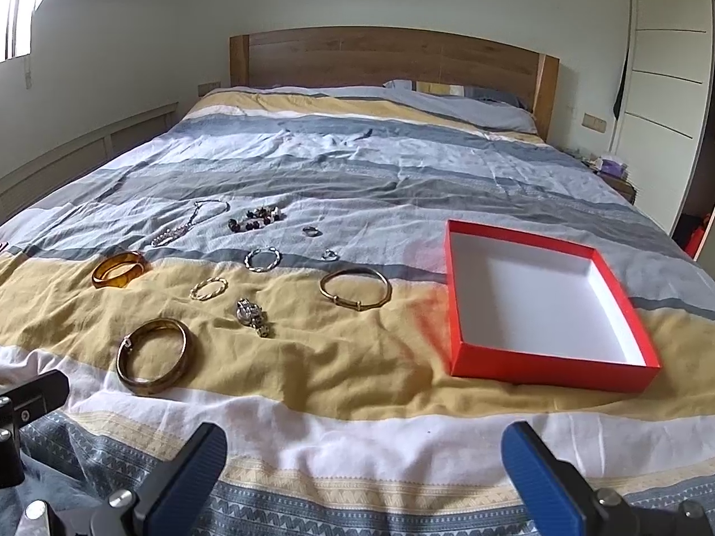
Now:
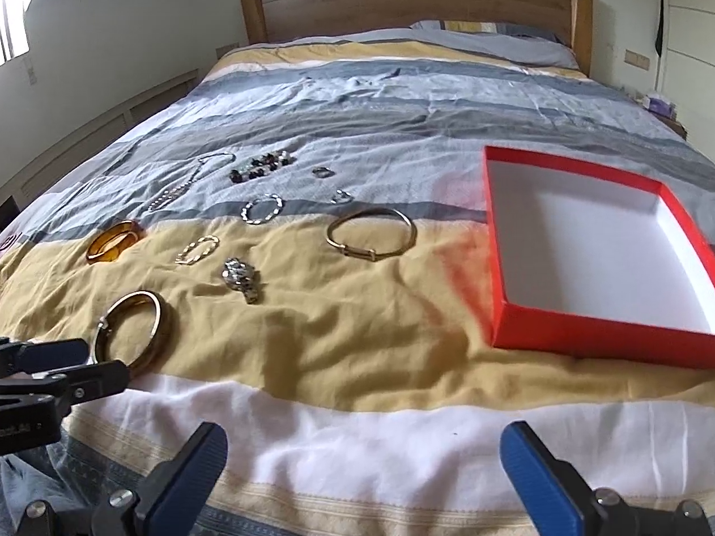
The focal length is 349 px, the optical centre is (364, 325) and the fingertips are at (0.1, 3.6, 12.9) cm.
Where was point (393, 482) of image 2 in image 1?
[388, 466]
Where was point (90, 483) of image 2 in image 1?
[125, 477]
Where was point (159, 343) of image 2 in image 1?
[186, 363]
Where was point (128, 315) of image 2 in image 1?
[150, 337]
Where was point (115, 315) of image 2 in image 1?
[136, 336]
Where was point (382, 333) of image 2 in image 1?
[371, 364]
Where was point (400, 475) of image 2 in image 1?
[393, 461]
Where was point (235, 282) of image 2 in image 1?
[249, 319]
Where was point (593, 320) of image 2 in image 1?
[530, 355]
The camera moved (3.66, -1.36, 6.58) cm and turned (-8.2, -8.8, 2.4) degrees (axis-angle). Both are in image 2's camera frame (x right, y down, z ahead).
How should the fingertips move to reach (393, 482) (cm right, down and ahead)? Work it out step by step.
In image 1: (388, 466)
Lens distortion: small
Corrected for the turn = (388, 466) rotated by (8.2, 8.8, -2.4) degrees = (445, 411)
Shift in y = 411 - 482 = -71 px
Pixels from centre = 411 - 325 = 86 px
Depth = (focal length * move down - pixels from centre * move ahead) / shift = (349 * (-1.36) - 86 * 6.58) / (-71) = (-474.64 - 565.88) / (-71) = -1040.52 / (-71) = 14.7 cm
Right of the camera: about 1.3 cm
Down from the camera: about 7.1 cm
From the fingertips = (right, down, depth) - fingertips = (1.3, 7.1, 14.7) - (0.1, 3.6, 12.9) = (1.2, 3.5, 1.8) cm
Would closing now pinch that exact spot? no
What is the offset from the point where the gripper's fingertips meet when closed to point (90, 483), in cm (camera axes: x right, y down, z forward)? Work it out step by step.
In image 1: (125, 477)
Lens distortion: too large to triangulate
Depth by eye: about 13.9 cm
Right of the camera: about -15.8 cm
Down from the camera: about 9.1 cm
From the fingertips = (right, down, depth) - fingertips = (-15.8, 9.1, 13.9) - (0.1, 3.6, 12.9) = (-15.9, 5.5, 1.0) cm
Would closing now pinch that exact spot? no
